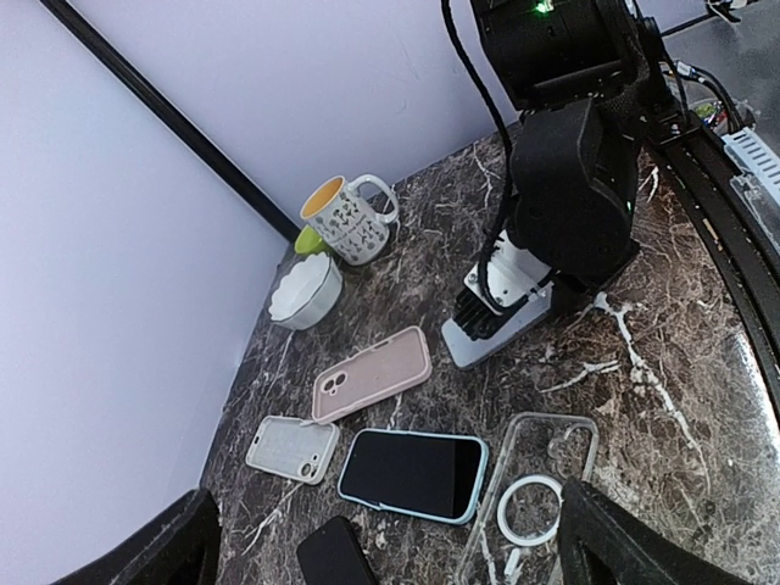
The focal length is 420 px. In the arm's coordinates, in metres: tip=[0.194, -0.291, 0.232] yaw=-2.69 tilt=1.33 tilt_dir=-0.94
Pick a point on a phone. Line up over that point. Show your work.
Phone: pixel (427, 475)
Where the gripper would land: (586, 578)
Gap right in the image ≈ -0.112 m
Gap up in the image ≈ 0.115 m
Image right, in the arm's axes = (cos(yaw), sin(yaw)) = (cos(-2.69), sin(-2.69)) = (-0.900, -0.436)
Image up, in the arm's axes = (-sin(yaw), cos(yaw)) = (0.436, -0.900)
Move = gap right * image right + gap up * image up = -0.112 * (-0.900, -0.436) + 0.115 * (0.436, -0.900) = (0.151, -0.055) m
Target = tip + move = (0.194, -0.291) + (0.151, -0.055) = (0.345, -0.346) m
Length of the move = sqrt(0.151^2 + (-0.055)^2) = 0.161 m
Lined up already (within 0.02 m)? 0.161 >= 0.02, so no
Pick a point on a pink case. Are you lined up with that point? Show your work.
Pink case: pixel (388, 368)
Where the gripper would land: (586, 578)
Gap right in the image ≈ -0.152 m
Gap up in the image ≈ 0.256 m
Image right, in the arm's axes = (cos(yaw), sin(yaw)) = (cos(-2.69), sin(-2.69)) = (-0.900, -0.436)
Image up, in the arm's axes = (-sin(yaw), cos(yaw)) = (0.436, -0.900)
Move = gap right * image right + gap up * image up = -0.152 * (-0.900, -0.436) + 0.256 * (0.436, -0.900) = (0.248, -0.164) m
Target = tip + move = (0.194, -0.291) + (0.248, -0.164) = (0.442, -0.455) m
Length of the move = sqrt(0.248^2 + (-0.164)^2) = 0.297 m
Lined up (within 0.02 m)? 0.297 >= 0.02, so no
